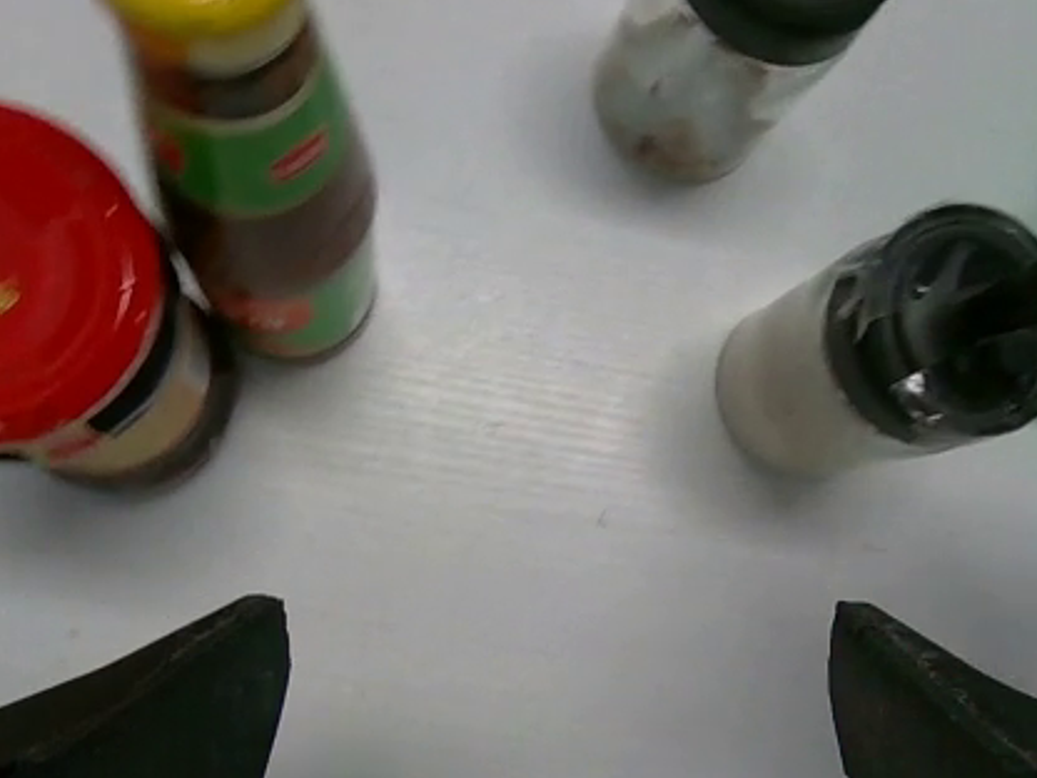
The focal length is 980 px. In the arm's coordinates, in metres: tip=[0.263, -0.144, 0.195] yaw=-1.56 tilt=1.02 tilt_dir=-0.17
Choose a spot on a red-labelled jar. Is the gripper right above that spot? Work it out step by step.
Red-labelled jar: pixel (1, 312)
Where the gripper would land: (428, 617)
Gap right in the picture: about -0.093 m
Gap up in the picture: about 0.055 m
Picture right, in the arm's axes = (cos(yaw), sin(yaw)) = (cos(-1.56), sin(-1.56)) = (0.011, -1.000)
Picture up, in the arm's axes = (-sin(yaw), cos(yaw)) = (1.000, 0.011)
Move = gap right * picture right + gap up * picture up = -0.093 * (0.011, -1.000) + 0.055 * (1.000, 0.011) = (0.054, 0.094) m
Goal = tip + move = (0.263, -0.144) + (0.054, 0.094) = (0.317, -0.050) m
Length of the move = sqrt(0.054^2 + 0.094^2) = 0.108 m
Lined up (within 0.02 m)? 0.108 >= 0.02, so no
